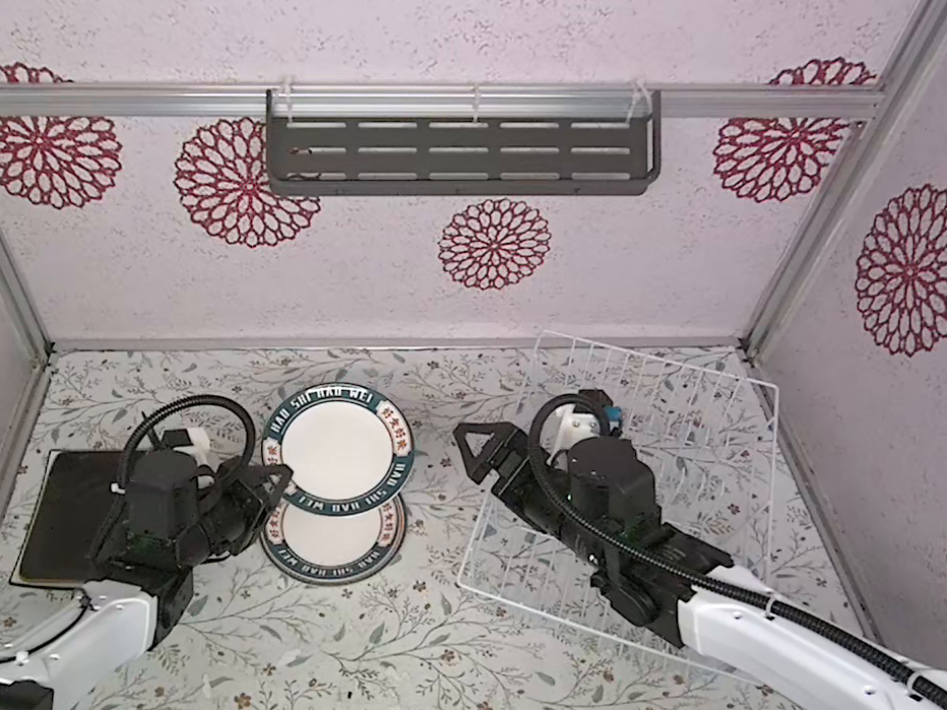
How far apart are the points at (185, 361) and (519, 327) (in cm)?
55.6
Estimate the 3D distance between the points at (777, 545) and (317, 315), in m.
0.75
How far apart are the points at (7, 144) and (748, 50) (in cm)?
94.7
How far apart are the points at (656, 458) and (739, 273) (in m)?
0.34
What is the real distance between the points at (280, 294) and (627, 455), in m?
0.72
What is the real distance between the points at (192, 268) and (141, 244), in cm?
8.3
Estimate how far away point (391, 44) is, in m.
0.91
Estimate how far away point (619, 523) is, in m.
0.62
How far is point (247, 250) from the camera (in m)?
1.14
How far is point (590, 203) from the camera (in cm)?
109.3
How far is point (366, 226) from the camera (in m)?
1.12
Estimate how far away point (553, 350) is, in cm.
123.8
